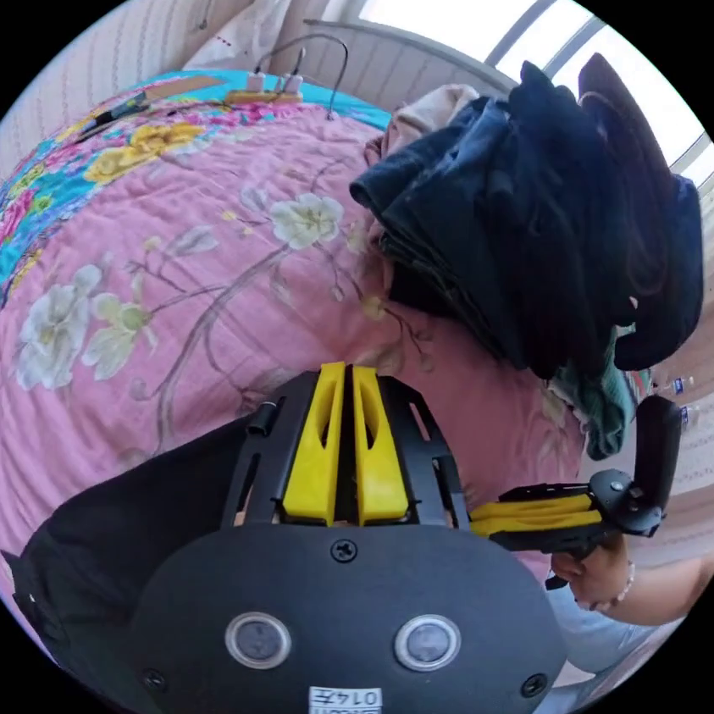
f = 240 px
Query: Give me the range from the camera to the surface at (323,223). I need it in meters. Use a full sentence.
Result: In this image, the depth of the surface at (323,223) is roughly 0.248 meters.
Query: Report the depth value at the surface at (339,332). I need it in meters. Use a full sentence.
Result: The camera sees the surface at (339,332) at a depth of 0.210 meters.
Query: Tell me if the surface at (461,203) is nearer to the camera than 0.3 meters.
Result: Yes
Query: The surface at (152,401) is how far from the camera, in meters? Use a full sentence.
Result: The depth of the surface at (152,401) is 0.134 meters.
